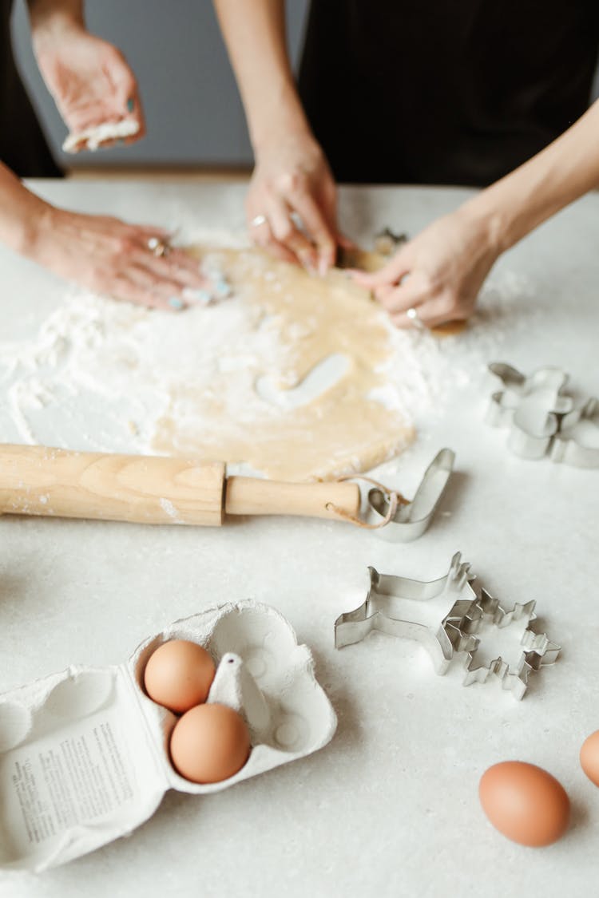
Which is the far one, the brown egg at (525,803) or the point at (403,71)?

the point at (403,71)

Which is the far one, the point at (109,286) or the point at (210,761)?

the point at (109,286)

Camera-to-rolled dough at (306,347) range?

approx. 953mm

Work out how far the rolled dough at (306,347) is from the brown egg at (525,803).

approx. 408mm

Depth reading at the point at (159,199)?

approx. 1087mm

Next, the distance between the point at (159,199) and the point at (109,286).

approx. 154mm

